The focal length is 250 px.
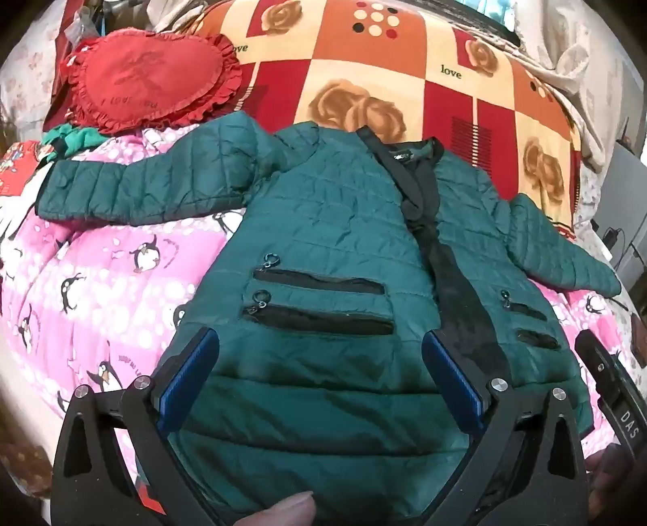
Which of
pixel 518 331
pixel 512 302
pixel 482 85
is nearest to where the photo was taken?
pixel 518 331

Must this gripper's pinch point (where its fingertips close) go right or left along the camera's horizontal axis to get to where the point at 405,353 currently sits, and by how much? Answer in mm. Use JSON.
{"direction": "right", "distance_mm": 58}

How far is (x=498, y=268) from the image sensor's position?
0.29 m

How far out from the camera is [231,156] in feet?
0.95

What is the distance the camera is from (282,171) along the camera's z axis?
1.071 ft

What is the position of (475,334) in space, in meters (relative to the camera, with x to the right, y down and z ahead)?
(0.136, 0.059, 0.183)

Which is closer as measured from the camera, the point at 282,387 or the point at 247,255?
the point at 282,387

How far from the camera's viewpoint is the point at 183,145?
11.82 inches

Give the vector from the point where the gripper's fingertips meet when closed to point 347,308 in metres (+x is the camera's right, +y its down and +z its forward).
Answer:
(0.020, -0.003, 0.053)

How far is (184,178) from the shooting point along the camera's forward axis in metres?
0.28

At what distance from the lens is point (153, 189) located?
0.909 feet

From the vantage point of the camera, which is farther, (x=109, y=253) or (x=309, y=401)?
(x=109, y=253)

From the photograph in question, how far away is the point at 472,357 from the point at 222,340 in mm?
189

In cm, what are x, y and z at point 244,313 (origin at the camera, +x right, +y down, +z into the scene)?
(-5.3, 3.3, 16.8)

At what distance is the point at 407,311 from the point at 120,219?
35.1cm

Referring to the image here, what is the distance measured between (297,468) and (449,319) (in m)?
0.16

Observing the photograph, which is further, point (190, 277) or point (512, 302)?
point (512, 302)

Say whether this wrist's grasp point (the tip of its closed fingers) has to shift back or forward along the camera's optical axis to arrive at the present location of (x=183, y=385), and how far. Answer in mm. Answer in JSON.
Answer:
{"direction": "back", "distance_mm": 56}

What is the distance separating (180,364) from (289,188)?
26.5cm

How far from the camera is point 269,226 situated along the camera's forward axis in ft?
0.81

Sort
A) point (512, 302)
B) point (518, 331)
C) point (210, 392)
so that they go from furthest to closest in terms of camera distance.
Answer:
point (512, 302) > point (518, 331) > point (210, 392)

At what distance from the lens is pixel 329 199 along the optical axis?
30.8 cm

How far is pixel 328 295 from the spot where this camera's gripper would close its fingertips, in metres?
0.06

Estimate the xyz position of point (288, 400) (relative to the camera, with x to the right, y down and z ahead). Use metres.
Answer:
(-0.018, 0.077, 0.127)

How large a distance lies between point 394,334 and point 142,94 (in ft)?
1.95

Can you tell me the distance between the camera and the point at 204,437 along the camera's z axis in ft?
0.33

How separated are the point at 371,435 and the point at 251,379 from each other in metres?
0.08
